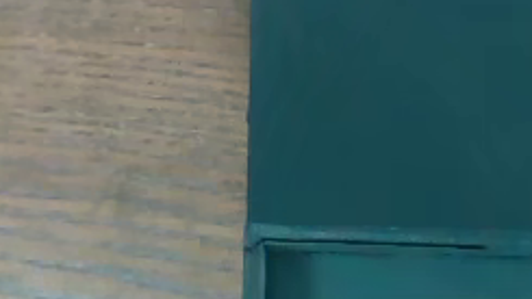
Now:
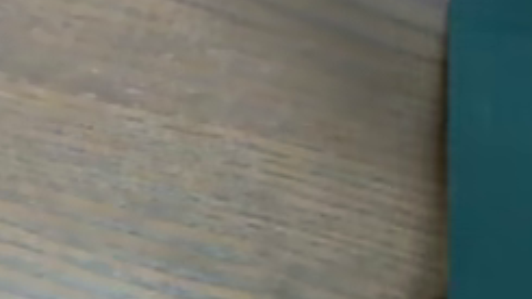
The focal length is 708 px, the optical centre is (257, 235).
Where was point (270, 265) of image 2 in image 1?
[105, 170]
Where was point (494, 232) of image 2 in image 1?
[296, 90]
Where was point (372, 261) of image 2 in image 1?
[209, 149]
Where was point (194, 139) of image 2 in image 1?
[8, 54]
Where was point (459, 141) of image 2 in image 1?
[262, 6]
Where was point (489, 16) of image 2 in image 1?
out of view
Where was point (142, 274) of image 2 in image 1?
out of view
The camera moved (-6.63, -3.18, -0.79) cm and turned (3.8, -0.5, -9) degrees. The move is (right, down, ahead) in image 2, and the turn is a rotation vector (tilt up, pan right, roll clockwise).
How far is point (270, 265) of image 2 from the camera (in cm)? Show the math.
Match in image 1: (105, 170)
Lens distortion: small
Corrected for the turn = (105, 170) rotated by (-3.8, 0.5, 9) degrees = (120, 195)
Disparity in x = 120 - 270 = -150 px
Pixels from centre = 120 - 257 = -137 px
Depth = (focal length · move right - pixels from centre · move ahead) / disparity = (708 · (-6.63) - (-137) · (-0.79)) / (-150) = (-4694.04 - 108.23) / (-150) = -4802.27 / (-150) = 32.0 cm
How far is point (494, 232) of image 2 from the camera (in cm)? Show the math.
Match in image 1: (296, 90)
Lens distortion: small
Corrected for the turn = (296, 90) rotated by (-3.8, 0.5, 9) degrees = (320, 146)
Disparity in x = 320 - 494 = -174 px
Pixels from centre = 320 - 257 = 63 px
Depth = (focal length · move right - pixels from centre · move ahead) / disparity = (708 · (-6.63) - 63 · (-0.79)) / (-174) = (-4694.04 - (-49.77)) / (-174) = -4644.27 / (-174) = 26.7 cm
